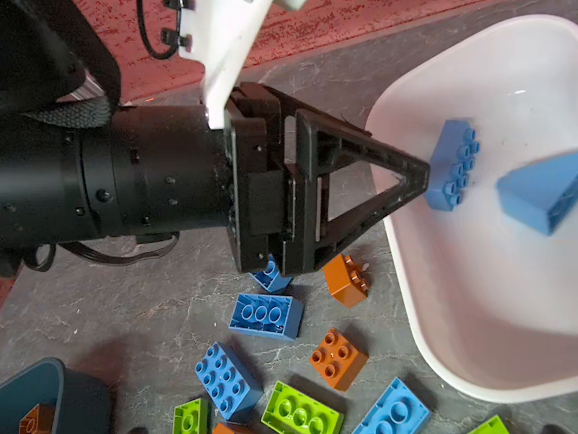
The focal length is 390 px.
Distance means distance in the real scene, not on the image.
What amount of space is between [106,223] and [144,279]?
0.36 meters

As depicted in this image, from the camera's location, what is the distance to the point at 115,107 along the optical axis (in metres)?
0.17

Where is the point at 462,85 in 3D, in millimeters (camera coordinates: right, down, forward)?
(151, -105, 322)

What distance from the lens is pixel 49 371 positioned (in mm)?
441

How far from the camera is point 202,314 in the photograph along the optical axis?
1.401ft

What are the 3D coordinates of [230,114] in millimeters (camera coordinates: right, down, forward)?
(-23, -39, 166)

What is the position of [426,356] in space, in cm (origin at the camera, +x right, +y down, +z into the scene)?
(7.6, 7.2, 20.5)

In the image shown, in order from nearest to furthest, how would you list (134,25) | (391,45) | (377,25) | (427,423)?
(427,423), (391,45), (377,25), (134,25)

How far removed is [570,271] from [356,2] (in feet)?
1.27

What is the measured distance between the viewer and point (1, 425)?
1.551 ft

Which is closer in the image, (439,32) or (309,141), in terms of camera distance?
(309,141)

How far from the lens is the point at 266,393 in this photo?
337 mm

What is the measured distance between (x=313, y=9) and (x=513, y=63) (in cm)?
29.5

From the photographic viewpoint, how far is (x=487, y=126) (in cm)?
32.3

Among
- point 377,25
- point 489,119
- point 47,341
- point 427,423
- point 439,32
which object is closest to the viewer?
point 427,423

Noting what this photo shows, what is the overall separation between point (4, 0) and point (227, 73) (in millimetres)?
75

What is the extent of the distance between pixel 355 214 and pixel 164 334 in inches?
13.00

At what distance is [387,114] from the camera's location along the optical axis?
0.33 m

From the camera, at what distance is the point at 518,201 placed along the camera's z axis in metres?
0.26

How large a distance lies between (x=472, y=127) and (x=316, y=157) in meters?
0.24

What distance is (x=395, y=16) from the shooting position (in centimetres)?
47.9

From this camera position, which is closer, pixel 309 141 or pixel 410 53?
pixel 309 141

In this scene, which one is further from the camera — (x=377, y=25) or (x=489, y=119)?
(x=377, y=25)
